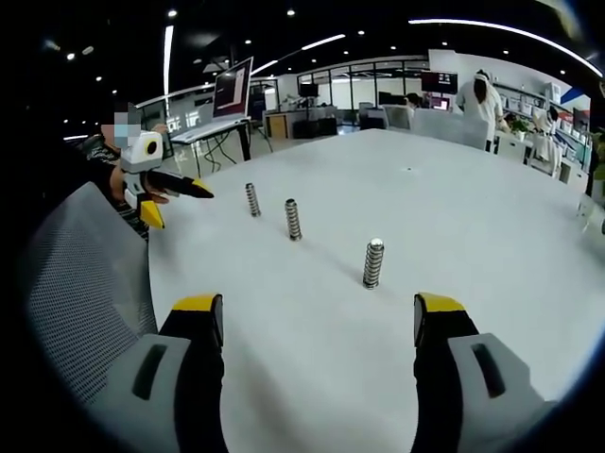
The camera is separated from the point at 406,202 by 366mm.
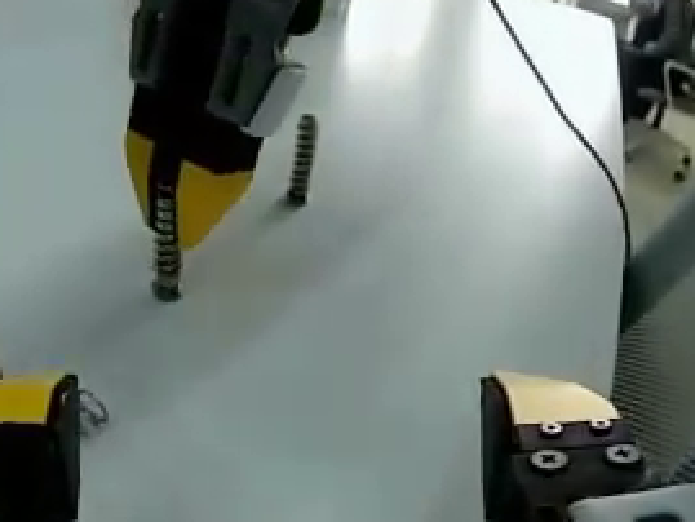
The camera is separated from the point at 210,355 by 241mm.
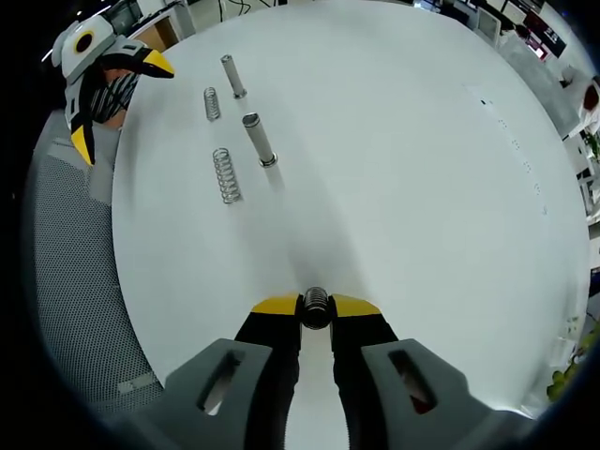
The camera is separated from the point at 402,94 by 203mm.
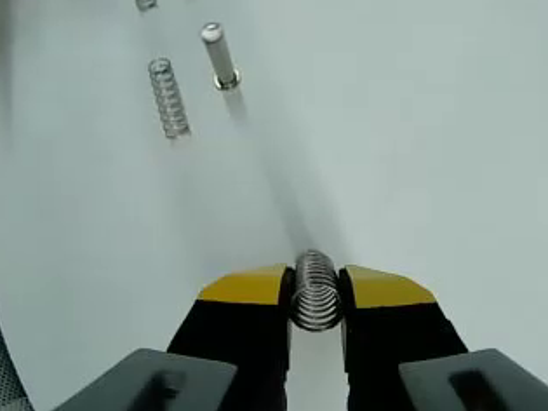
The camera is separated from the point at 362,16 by 235mm.
